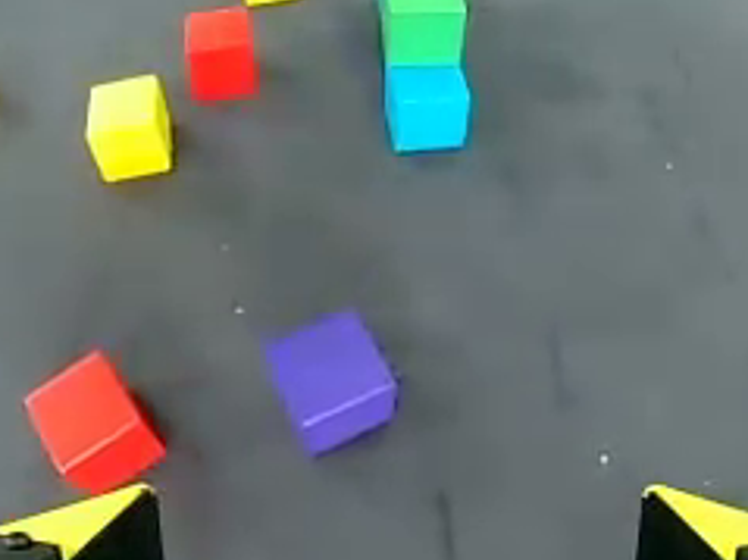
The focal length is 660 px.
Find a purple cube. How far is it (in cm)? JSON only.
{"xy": [330, 373], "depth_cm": 18.8}
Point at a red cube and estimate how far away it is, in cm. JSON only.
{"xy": [95, 430], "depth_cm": 17.1}
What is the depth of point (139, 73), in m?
0.300
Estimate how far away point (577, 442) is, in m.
0.211
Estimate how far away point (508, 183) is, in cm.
27.2
